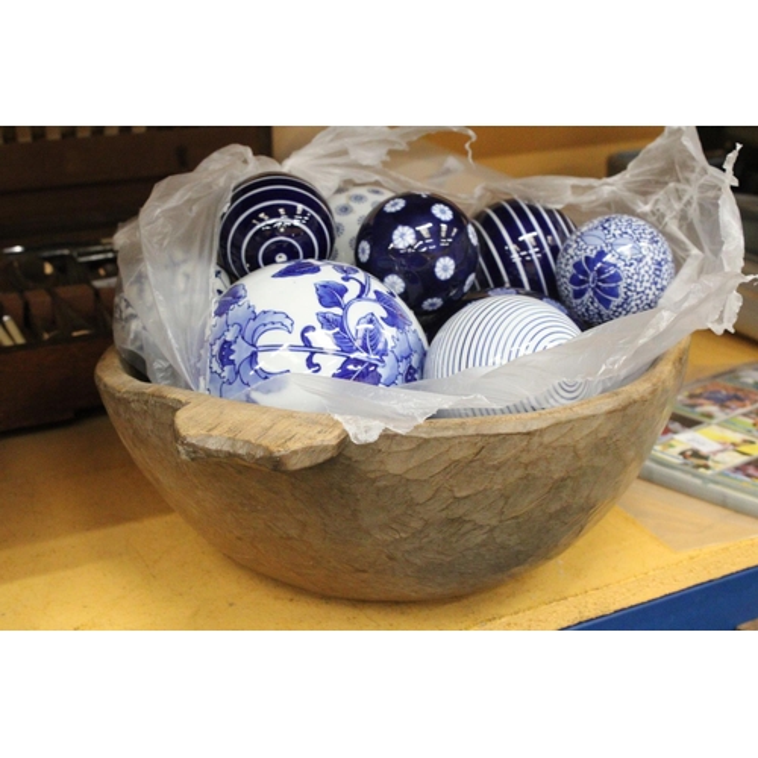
### What distance separates the navy blue ball with white pattern @ <420, 249> from the surface at <404, 208>? Use a full sentence.
distance from the navy blue ball with white pattern @ <420, 249> to the surface at <404, 208> is roughly 0.037 metres

### How far away from the viewer does the navy blue ball with white pattern @ <420, 249> sit? Use a full sentence.
The depth of the navy blue ball with white pattern @ <420, 249> is 1.032 metres.

### What's the camera's distance to the blue and white striped ball @ <502, 344>? Use a full sentence.
In this image, the depth of the blue and white striped ball @ <502, 344> is roughly 0.970 metres.

### Where along the depth axis is the white ball with blue floral pattern @ <310, 332>, counting from the camera? Use a full sentence.
The white ball with blue floral pattern @ <310, 332> lies at roughly 0.938 metres from the camera.

### Estimate depth: the large wooden bowl @ <387, 482>. Use a full sentence.
Judging by eye, the large wooden bowl @ <387, 482> is 0.880 metres from the camera.

### Length of the straight line joining the large wooden bowl @ <387, 482> and the white ball with blue floral pattern @ <310, 332>? Use a full sentence.
The large wooden bowl @ <387, 482> and the white ball with blue floral pattern @ <310, 332> are 0.120 metres apart.

### Find the distance between the surface at <441, 346> and the camera. Use a full sentence.
The surface at <441, 346> is at a depth of 0.986 metres.

